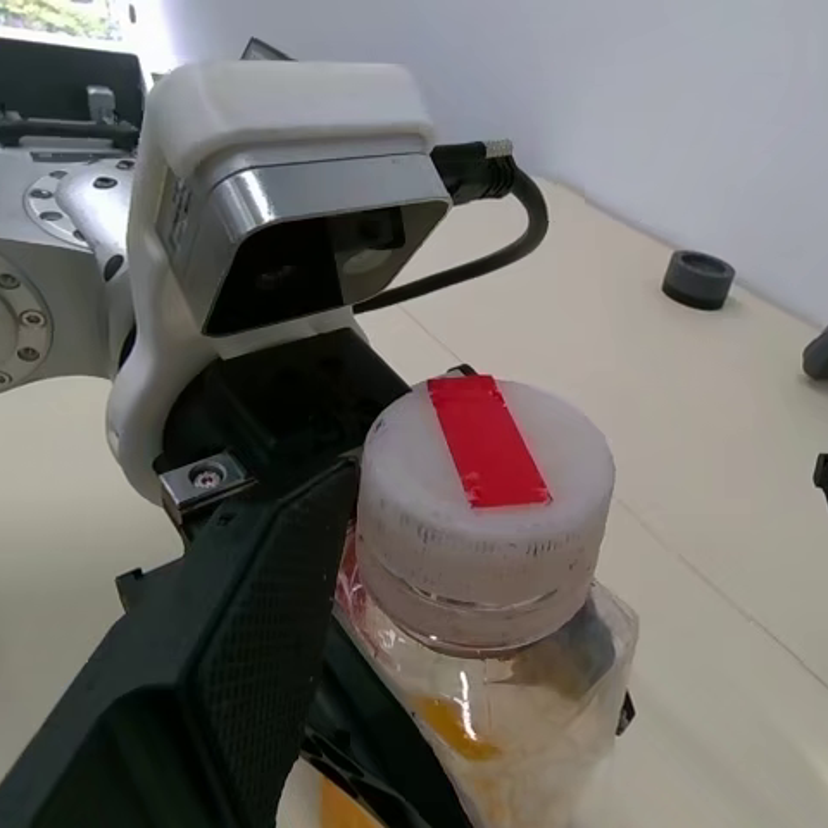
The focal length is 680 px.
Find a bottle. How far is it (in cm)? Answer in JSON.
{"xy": [473, 604], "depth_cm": 9.8}
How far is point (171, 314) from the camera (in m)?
0.129
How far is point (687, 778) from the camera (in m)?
0.250
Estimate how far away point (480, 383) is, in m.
0.123
